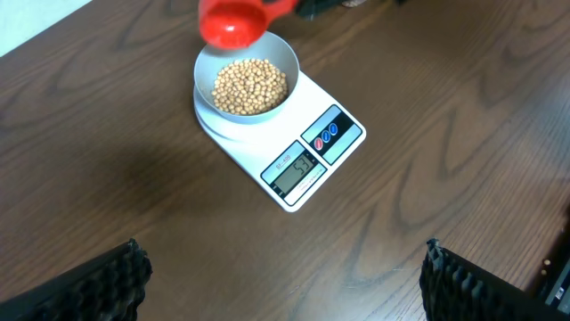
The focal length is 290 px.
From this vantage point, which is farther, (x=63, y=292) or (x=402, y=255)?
(x=402, y=255)

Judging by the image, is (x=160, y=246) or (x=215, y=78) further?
(x=215, y=78)

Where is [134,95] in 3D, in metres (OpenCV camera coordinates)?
(-0.216, -0.091, 0.406)

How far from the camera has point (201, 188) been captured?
1.203 feet

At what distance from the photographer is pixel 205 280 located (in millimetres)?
332

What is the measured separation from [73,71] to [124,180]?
0.627 feet

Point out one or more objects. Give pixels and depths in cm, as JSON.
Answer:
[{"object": "display", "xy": [296, 169], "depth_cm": 36.2}, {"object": "bowl", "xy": [287, 54], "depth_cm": 34.7}]

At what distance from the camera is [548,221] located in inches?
14.65

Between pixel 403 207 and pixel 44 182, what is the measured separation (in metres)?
0.457

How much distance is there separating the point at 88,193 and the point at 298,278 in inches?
11.02

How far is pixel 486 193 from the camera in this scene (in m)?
0.381

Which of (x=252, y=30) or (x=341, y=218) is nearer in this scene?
(x=252, y=30)

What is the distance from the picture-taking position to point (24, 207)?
35.0 cm

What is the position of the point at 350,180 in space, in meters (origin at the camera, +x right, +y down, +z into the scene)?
(0.082, 0.026, 0.379)

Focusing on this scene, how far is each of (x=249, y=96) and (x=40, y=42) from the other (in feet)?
1.143

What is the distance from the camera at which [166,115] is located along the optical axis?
0.398 metres

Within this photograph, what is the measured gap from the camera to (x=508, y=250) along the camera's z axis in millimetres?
358

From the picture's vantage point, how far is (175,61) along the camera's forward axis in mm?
428
